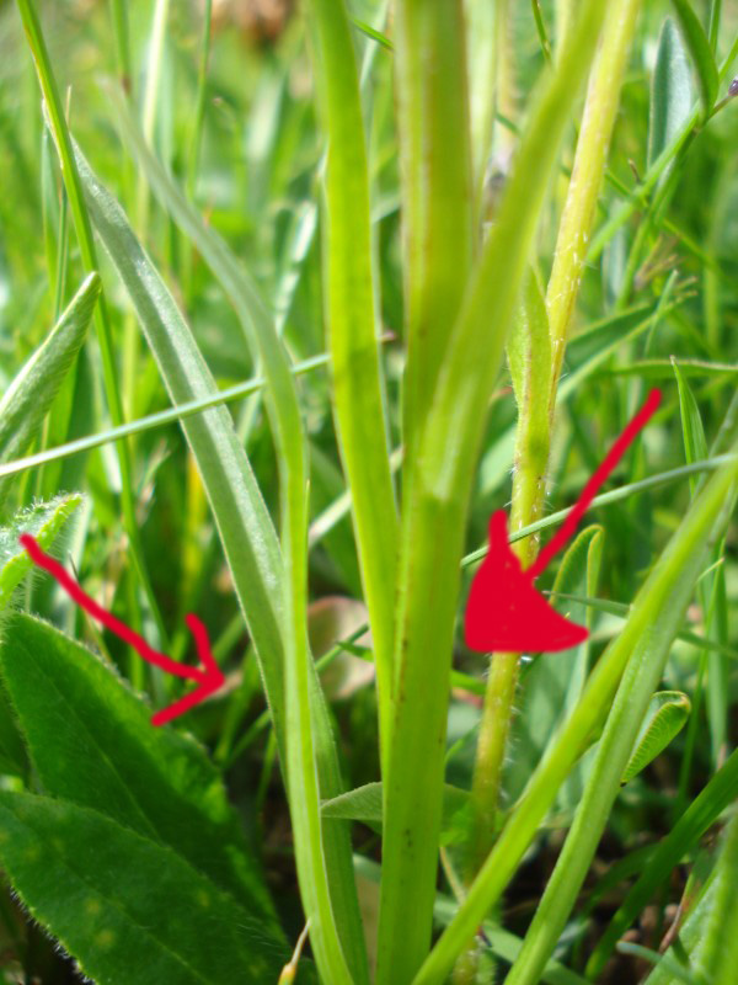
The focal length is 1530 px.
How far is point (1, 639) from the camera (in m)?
0.188
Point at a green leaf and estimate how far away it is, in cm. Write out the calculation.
Position in the image: (203, 442)
Edge pixels: (75, 147), (282, 738)
Apparent size = sqrt((282 - 75)**2 + (738 - 147)**2) = 626 px
True size ~ 7.6 cm
Depth = focal length * true size / apparent size = 1530 * 7.6 / 626 = 18.6 cm
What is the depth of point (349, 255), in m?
0.156
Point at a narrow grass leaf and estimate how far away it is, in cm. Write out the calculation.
Position in the image: (668, 92)
Edge pixels: (652, 166), (673, 21)
Apparent size = sqrt((673 - 652)**2 + (166 - 21)**2) = 147 px
True size ~ 2.1 cm
Depth = focal length * true size / apparent size = 1530 * 2.1 / 147 = 21.9 cm
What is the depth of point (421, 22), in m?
0.146
